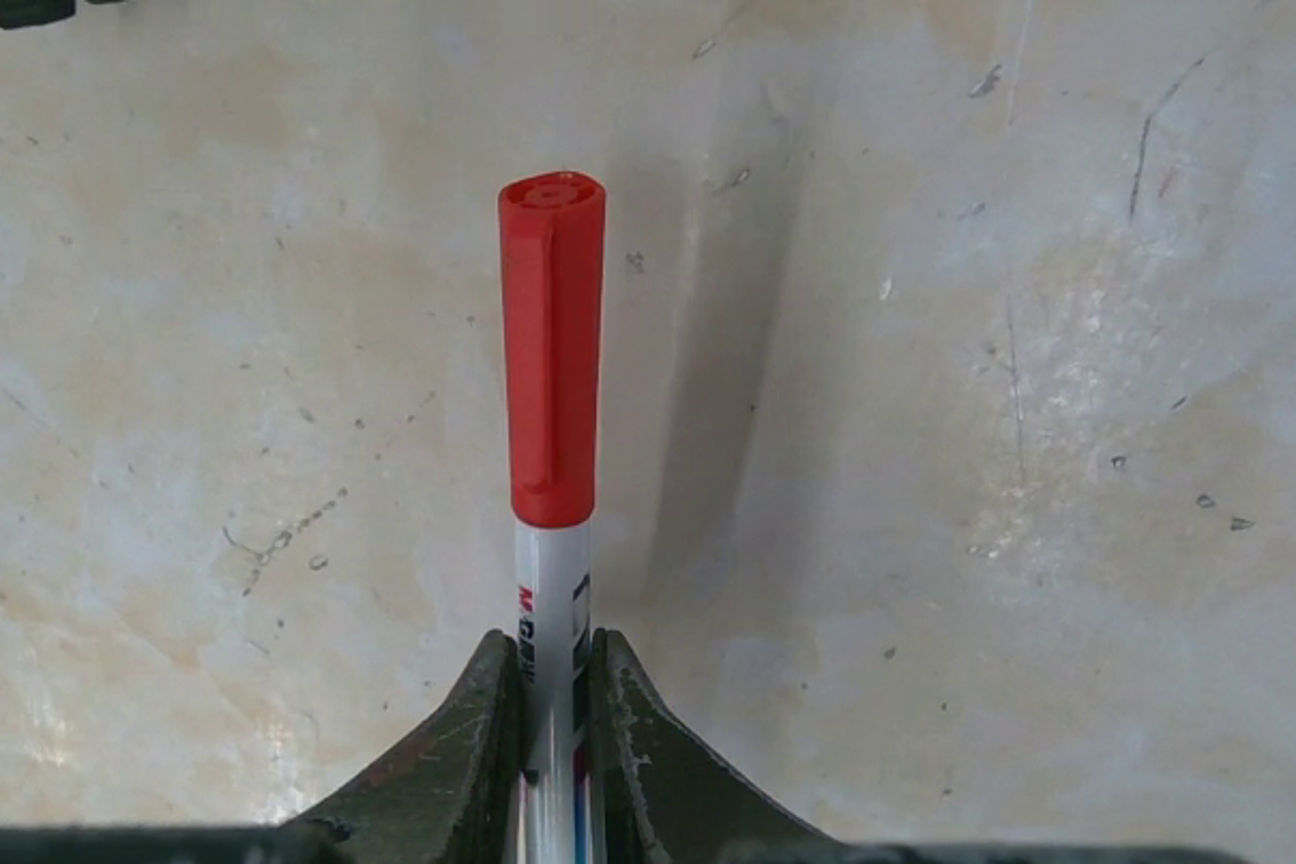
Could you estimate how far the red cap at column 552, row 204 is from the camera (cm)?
10.2
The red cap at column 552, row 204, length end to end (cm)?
4.2
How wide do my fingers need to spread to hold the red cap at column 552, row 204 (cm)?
1.1
